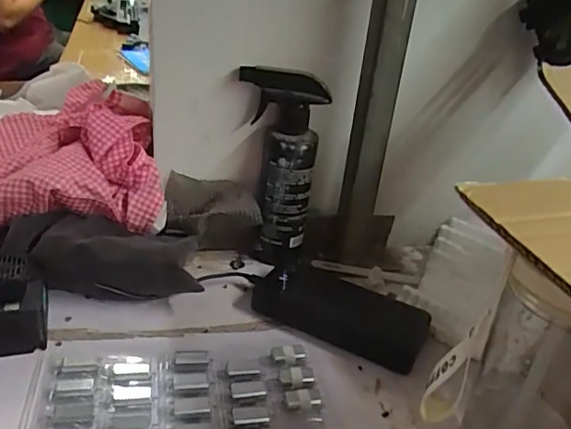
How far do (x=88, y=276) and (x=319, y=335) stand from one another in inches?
8.51

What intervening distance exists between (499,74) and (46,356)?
0.532 metres

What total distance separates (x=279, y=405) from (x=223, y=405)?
4.3cm

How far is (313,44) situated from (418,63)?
110 mm

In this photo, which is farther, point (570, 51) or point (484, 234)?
point (484, 234)

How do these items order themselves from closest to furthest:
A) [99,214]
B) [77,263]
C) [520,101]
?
[77,263]
[99,214]
[520,101]

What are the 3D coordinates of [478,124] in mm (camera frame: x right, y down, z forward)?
(220, -103, 623)

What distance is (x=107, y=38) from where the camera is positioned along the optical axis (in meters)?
1.443

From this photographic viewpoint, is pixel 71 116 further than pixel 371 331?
Yes

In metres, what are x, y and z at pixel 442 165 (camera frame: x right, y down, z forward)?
(0.184, -0.058, 0.638)

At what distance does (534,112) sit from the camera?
61.6cm

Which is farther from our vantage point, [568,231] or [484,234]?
[484,234]

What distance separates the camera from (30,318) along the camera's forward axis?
40.9cm

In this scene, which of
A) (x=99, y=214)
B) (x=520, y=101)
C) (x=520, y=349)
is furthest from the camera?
(x=520, y=101)

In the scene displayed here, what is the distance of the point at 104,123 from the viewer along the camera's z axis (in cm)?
53.4

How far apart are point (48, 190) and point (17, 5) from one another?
1.652 metres

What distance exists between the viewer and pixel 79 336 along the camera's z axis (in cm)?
45.0

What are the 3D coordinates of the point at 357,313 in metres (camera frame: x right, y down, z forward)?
(0.066, 0.091, 0.494)

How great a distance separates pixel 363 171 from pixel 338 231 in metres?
0.075

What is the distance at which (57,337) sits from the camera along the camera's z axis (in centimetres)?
44.6

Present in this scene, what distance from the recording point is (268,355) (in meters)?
0.451

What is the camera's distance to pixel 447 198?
65.6 cm

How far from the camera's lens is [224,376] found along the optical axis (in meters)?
0.425
